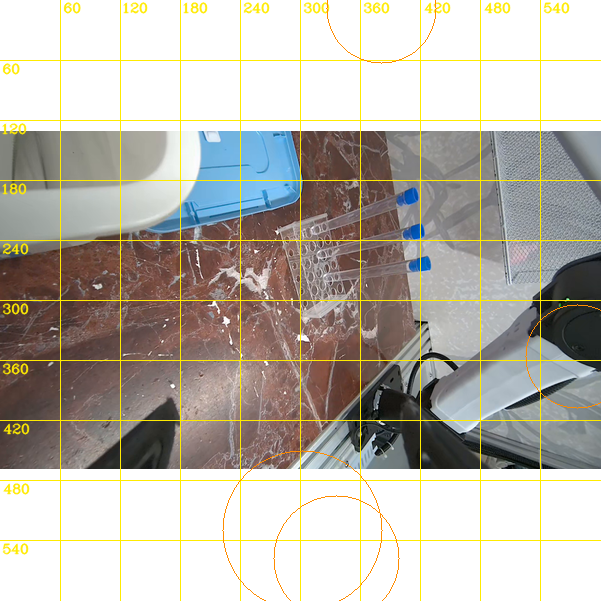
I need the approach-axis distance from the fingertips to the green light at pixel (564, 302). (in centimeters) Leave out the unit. 13.2
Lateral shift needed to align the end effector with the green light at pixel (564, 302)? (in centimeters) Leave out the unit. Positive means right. +27.4
